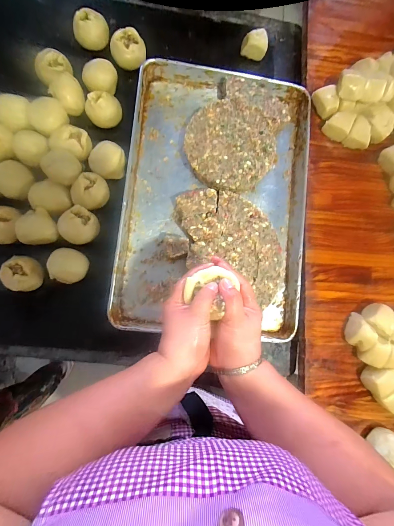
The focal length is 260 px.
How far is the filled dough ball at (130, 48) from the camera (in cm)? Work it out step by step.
Edges: (128, 26), (128, 71)
Actual size ~ 10.4 cm
Size in the image = 71 - 26 = 45 px
Distance from the camera = focal length * actual size / size in the image = 260 * 10.4 / 45 = 60.1 cm
